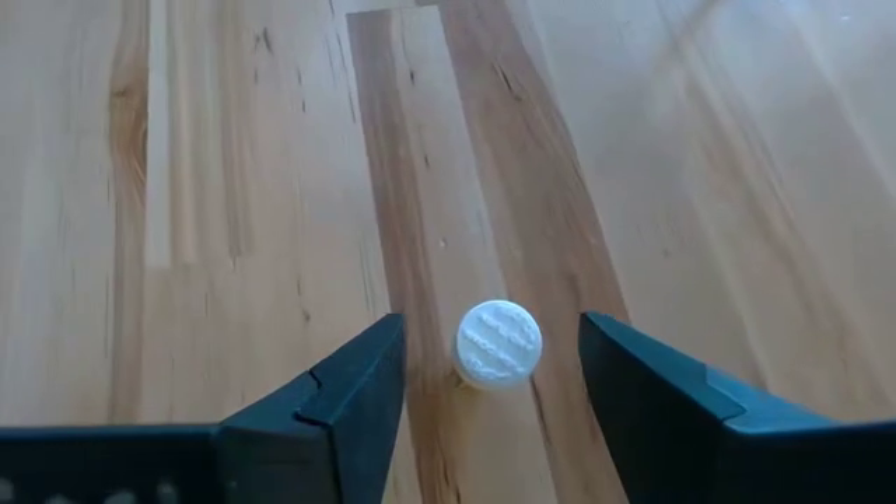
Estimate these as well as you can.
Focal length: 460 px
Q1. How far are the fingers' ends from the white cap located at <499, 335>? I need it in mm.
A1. 13

